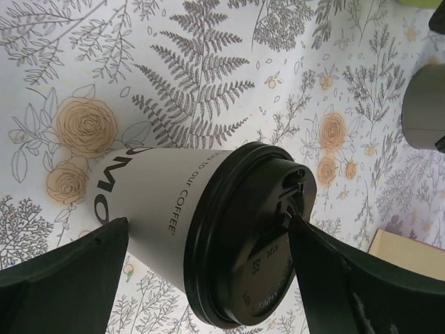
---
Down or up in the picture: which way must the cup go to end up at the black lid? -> down
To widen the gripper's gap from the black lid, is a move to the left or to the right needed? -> left
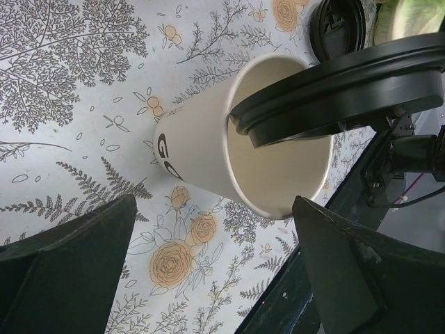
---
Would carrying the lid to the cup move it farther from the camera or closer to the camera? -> farther
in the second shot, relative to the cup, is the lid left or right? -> right
